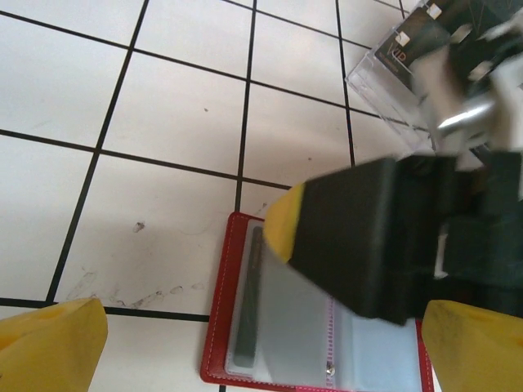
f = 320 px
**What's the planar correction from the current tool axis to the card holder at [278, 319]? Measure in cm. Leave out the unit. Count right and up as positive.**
1.0, -8.9

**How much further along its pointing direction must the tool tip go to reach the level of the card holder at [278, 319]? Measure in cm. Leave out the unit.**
8.1

